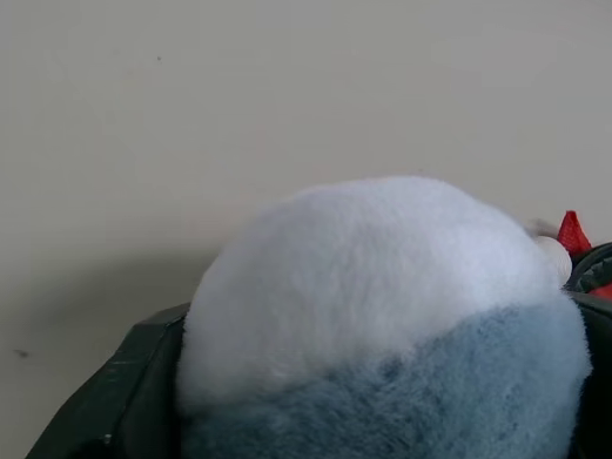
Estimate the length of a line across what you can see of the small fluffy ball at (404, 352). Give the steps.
True span ≈ 6.5 cm
Opposite edges: (181, 352), (587, 352)
Apparent span = 587 - 181 = 406 px
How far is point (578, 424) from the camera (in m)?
0.080
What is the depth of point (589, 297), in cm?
8.5
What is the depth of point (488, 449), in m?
0.062
